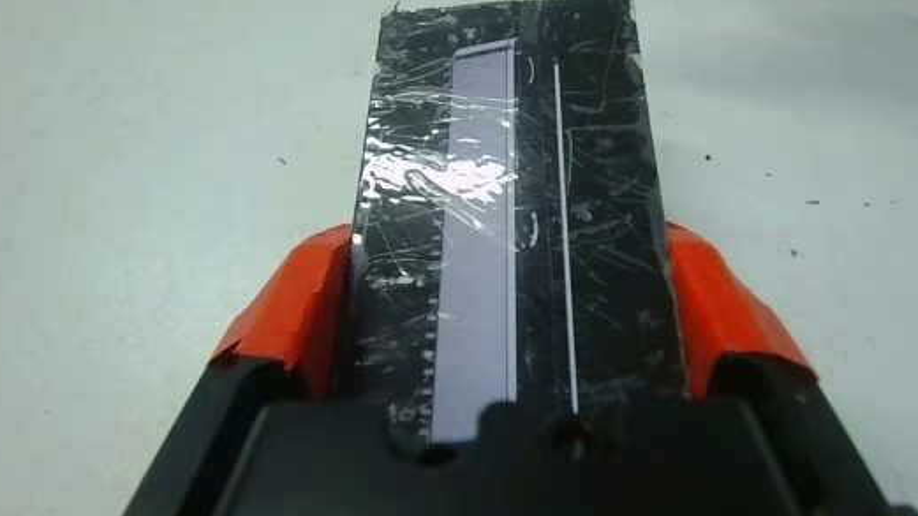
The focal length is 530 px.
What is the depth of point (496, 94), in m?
0.124
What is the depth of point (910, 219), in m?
0.149
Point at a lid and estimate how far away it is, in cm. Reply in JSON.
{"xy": [503, 196], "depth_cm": 11.2}
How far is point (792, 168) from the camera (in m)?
0.159
